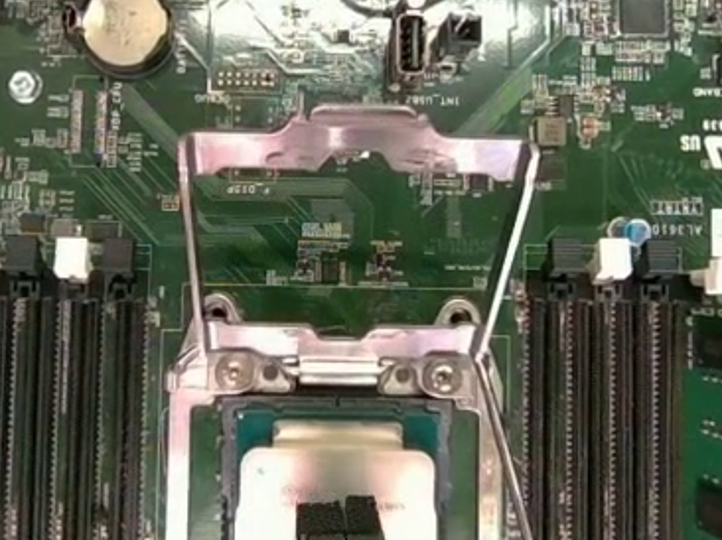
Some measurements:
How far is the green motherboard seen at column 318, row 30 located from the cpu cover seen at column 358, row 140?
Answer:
29 mm
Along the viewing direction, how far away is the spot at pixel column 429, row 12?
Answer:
184 mm
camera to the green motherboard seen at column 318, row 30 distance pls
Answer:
181 mm
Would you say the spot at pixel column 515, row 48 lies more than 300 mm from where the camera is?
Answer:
no
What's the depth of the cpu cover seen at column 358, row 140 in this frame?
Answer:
177 mm
